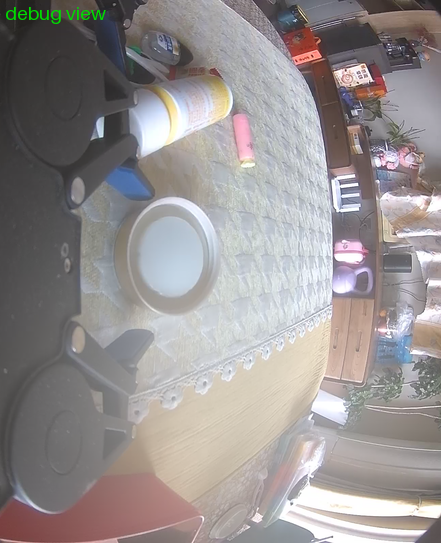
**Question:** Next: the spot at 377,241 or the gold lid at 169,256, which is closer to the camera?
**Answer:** The gold lid at 169,256

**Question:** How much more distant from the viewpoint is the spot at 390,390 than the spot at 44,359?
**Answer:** About 107.6 cm

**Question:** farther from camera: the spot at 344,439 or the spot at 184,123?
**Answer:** The spot at 344,439

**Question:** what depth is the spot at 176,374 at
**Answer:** About 18.8 cm

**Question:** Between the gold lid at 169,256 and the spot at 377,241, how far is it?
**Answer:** About 154.7 cm

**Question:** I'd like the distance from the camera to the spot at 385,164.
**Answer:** About 140.9 cm

